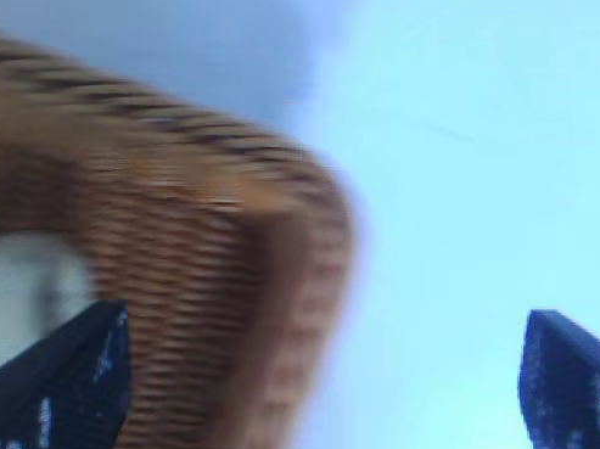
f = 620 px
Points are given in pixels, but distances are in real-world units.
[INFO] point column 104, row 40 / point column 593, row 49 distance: 20.7cm
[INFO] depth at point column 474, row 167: 26.3cm
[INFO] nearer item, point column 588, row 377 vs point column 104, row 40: point column 588, row 377
